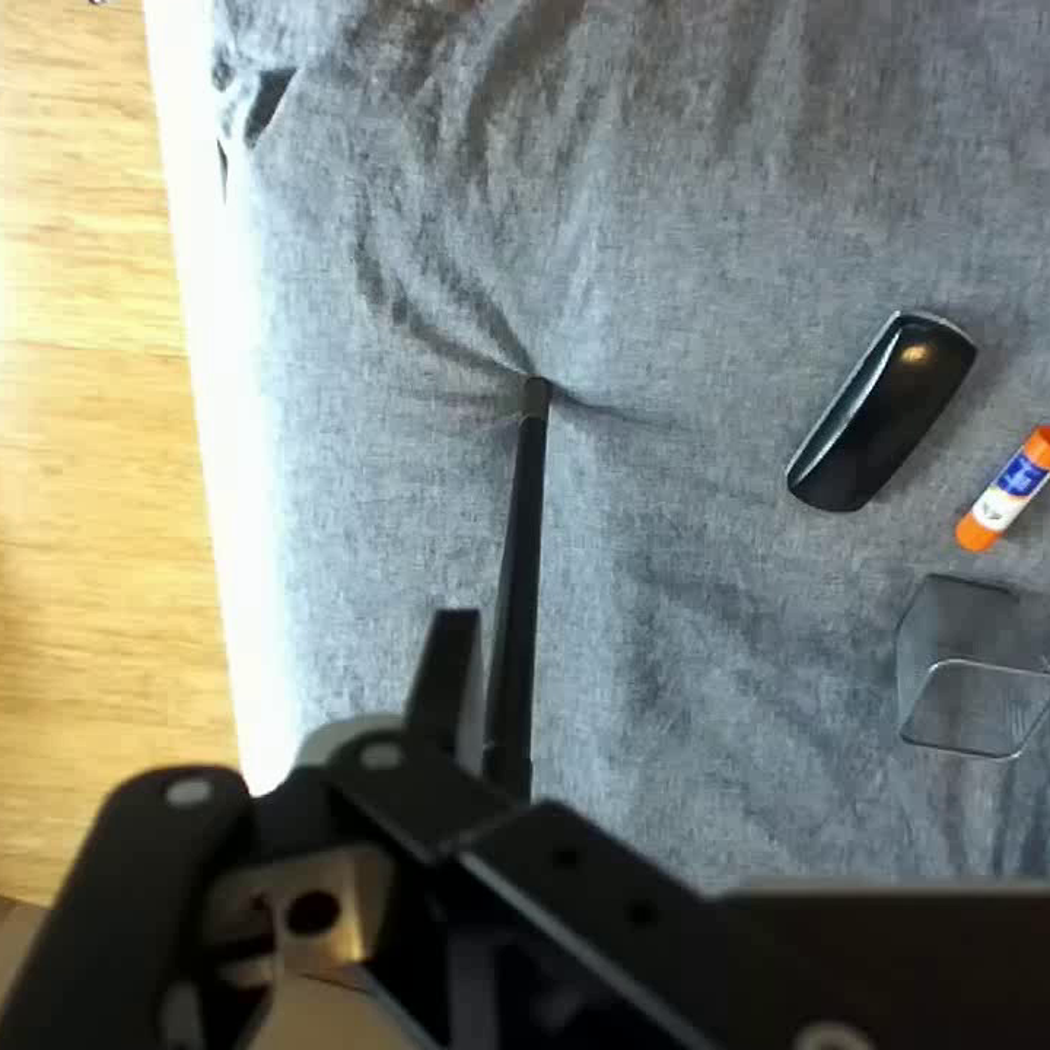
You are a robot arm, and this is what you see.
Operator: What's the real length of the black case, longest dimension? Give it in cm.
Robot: 15.5
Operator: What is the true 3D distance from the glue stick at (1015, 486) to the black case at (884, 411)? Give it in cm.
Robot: 11.4
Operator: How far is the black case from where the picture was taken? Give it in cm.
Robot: 71.5
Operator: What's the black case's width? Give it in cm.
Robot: 6.5
